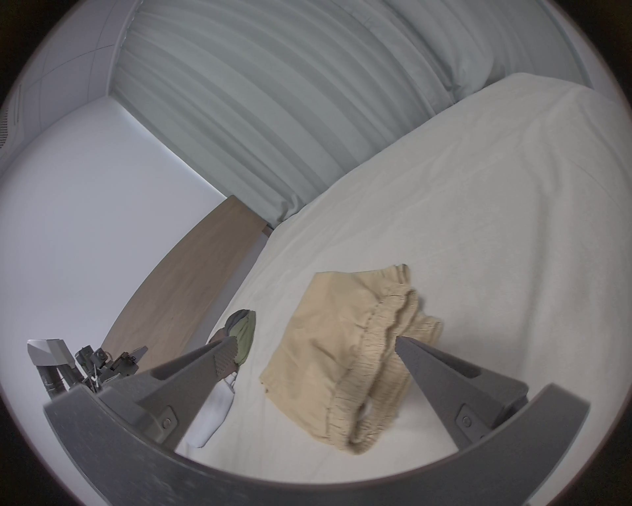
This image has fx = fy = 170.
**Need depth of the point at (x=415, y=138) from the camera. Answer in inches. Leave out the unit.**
22

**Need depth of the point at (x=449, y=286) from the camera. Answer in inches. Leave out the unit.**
7

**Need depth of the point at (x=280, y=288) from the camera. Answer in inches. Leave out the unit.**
21

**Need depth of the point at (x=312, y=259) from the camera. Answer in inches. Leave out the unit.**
20

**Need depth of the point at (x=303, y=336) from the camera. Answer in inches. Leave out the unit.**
10

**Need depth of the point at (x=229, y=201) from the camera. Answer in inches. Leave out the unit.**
49

